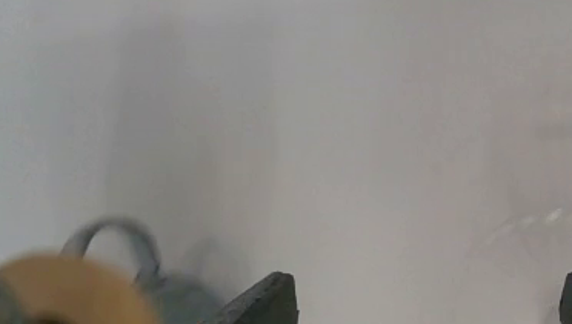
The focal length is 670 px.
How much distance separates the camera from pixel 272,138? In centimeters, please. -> Roughly 42.2 centimeters
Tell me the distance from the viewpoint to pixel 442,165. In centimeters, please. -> Roughly 37.1 centimeters
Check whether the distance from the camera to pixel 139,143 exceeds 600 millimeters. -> No
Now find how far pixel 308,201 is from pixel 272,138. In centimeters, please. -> Roughly 4.7 centimeters
